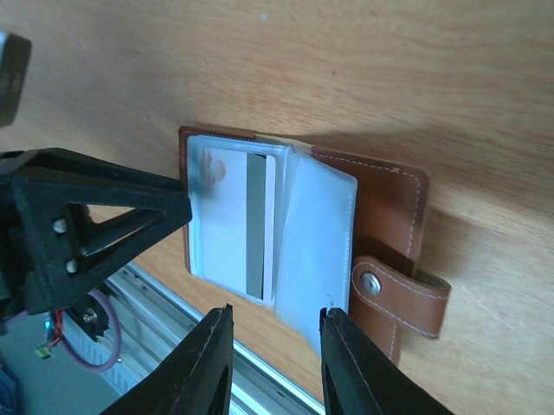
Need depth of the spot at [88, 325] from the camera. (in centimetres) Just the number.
34.1

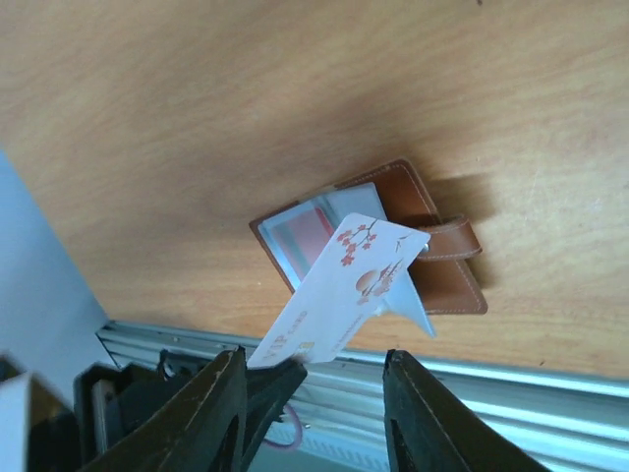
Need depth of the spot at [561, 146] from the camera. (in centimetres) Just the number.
17.7

